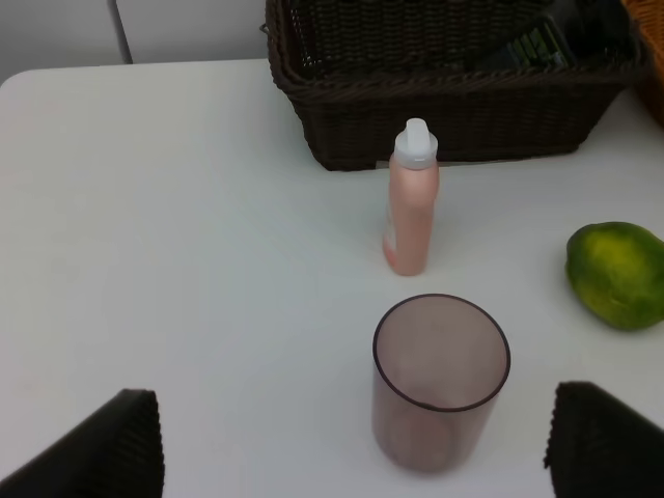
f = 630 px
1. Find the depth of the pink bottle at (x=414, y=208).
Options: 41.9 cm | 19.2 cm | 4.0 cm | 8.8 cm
41.9 cm
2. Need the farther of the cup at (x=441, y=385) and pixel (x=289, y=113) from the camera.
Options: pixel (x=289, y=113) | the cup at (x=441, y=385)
pixel (x=289, y=113)
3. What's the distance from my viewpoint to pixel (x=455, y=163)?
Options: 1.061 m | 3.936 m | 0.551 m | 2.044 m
0.551 m
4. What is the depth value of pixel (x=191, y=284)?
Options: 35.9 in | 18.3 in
18.3 in
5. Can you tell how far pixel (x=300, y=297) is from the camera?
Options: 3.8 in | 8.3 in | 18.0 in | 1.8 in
18.0 in
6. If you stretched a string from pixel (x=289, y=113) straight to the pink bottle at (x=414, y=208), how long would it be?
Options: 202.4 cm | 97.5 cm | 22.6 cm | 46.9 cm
22.6 cm
